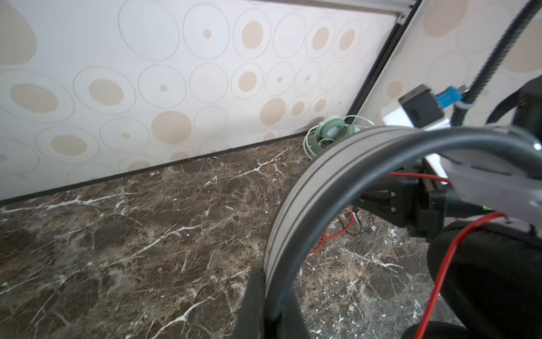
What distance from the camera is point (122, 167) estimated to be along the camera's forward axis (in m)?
0.545

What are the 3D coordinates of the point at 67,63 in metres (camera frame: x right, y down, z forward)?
(-0.375, -0.184, 0.352)

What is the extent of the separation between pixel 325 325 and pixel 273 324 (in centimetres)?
43.5

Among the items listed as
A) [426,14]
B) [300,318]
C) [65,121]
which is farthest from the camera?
[426,14]

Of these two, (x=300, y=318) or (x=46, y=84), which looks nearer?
(x=300, y=318)

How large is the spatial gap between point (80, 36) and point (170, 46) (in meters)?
0.144

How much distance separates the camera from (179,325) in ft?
1.167

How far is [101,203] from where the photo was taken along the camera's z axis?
0.468m

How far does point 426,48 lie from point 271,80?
51.8cm

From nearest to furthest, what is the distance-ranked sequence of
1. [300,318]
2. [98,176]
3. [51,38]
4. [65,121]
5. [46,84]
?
[300,318], [51,38], [46,84], [65,121], [98,176]

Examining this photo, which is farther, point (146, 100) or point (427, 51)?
point (427, 51)

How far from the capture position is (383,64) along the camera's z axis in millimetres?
724

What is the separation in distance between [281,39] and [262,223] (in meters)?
0.465

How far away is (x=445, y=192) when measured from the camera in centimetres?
18.1

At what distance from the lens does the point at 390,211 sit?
237 mm

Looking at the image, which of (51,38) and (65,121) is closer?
(51,38)

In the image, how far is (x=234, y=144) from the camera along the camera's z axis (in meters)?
0.698

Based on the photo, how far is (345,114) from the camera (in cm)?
89.6

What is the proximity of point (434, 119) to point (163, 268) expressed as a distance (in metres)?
0.508

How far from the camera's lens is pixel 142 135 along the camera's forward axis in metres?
0.513

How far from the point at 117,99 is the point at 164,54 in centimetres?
14.5

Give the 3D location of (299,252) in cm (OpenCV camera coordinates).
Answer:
(1.0, 2.6, 6.3)

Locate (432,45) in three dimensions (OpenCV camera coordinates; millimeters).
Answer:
(521, -368, 602)
